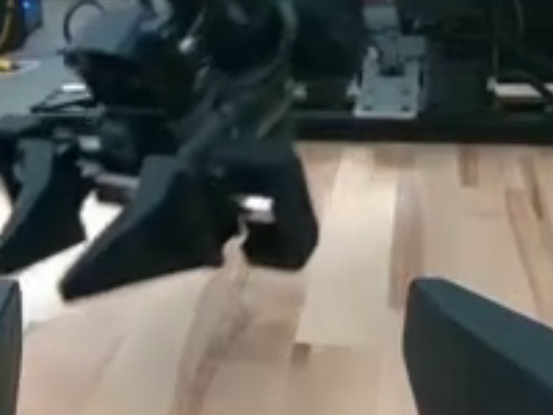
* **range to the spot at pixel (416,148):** 74.6 cm.
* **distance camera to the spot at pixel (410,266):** 55.2 cm.
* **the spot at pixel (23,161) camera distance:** 46.2 cm.
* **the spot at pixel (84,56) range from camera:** 42.6 cm.
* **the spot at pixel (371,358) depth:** 45.8 cm.
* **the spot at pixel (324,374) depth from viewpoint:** 44.4 cm.
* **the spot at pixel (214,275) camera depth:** 54.2 cm.
